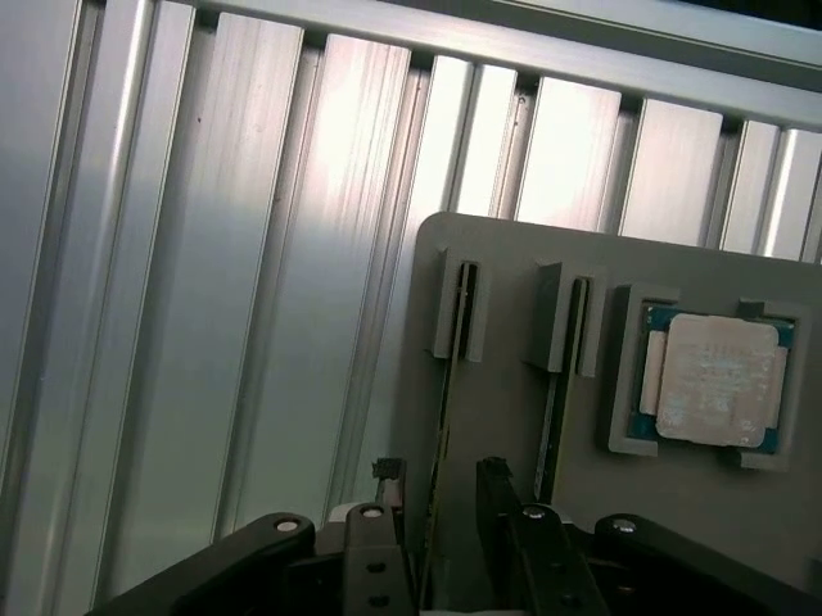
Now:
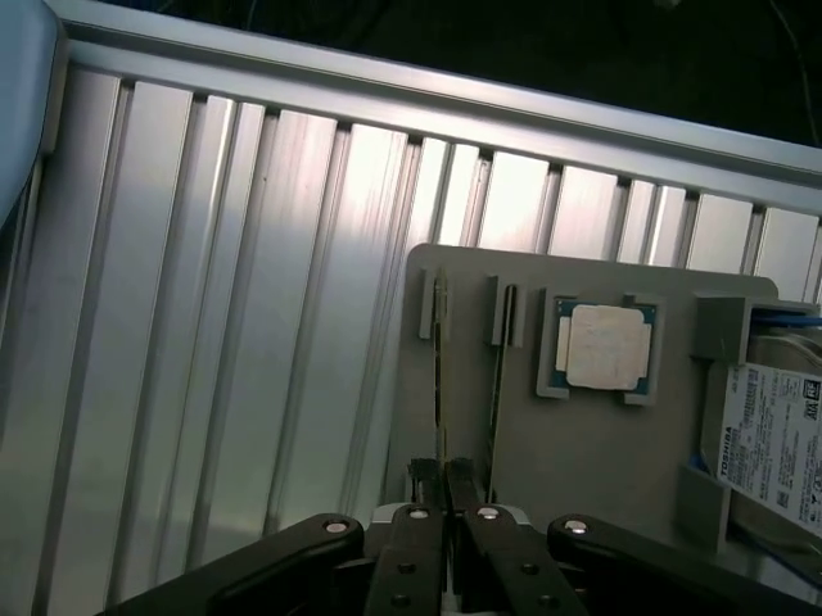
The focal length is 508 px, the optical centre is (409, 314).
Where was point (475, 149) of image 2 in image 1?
[512, 74]
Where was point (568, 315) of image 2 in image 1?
[662, 328]
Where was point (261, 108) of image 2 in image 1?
[189, 10]
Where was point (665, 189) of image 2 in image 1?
[793, 135]
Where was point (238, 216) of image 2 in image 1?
[156, 172]
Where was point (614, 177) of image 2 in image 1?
[718, 118]
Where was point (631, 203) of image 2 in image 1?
[742, 157]
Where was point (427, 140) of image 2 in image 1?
[439, 60]
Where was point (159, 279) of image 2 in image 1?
[37, 268]
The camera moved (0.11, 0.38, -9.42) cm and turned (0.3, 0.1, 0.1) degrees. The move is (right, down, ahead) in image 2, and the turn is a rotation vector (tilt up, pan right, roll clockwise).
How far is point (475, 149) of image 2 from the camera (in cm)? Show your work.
Same point in image 1: (512, 74)
Lens distortion: small
Corrected for the turn = (512, 74) rotated by (-0.3, -0.1, -0.1) degrees = (510, 77)
Parallax in y = 77 - 149 = -72 px
Pixels from centre = 77 - 314 = -237 px
Depth = (focal length * move down - pixels from centre * move ahead) / parallax = (508 * 0.38 - (-237) * (-9.42)) / (-72) = (193.04 - 2232.54) / (-72) = -2039.5 / (-72) = 28.3 cm
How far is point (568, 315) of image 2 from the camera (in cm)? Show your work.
Same point in image 1: (662, 328)
Lens distortion: small
Corrected for the turn = (662, 328) rotated by (-0.3, -0.1, -0.1) degrees = (661, 330)
Parallax in x = 661 - 568 = 93 px
Pixels from centre = 661 - 409 = 252 px
Depth = (focal length * move right - pixels from centre * move ahead) / parallax = (508 * 0.11 - 252 * (-9.42)) / 93 = (55.88 - (-2373.84)) / 93 = 2429.72 / 93 = 26.1 cm
